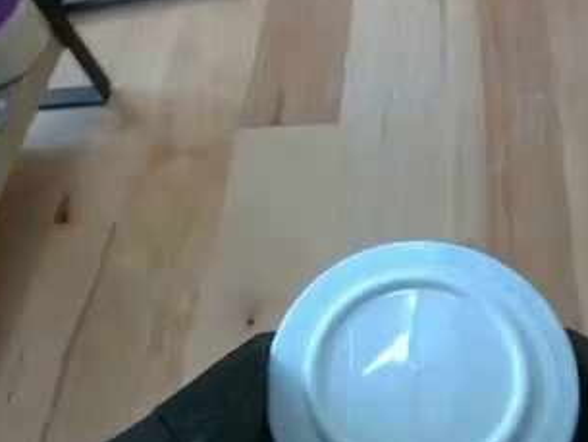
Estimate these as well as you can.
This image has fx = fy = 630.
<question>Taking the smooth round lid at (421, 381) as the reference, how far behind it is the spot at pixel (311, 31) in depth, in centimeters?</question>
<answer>21.1 cm</answer>
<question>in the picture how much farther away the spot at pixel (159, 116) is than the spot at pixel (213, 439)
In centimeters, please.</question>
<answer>22.0 cm</answer>
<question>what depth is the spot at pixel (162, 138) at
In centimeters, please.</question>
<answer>28.0 cm</answer>
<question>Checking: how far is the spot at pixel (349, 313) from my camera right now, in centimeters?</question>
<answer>9.0 cm</answer>
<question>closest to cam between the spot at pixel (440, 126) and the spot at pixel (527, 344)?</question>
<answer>the spot at pixel (527, 344)</answer>
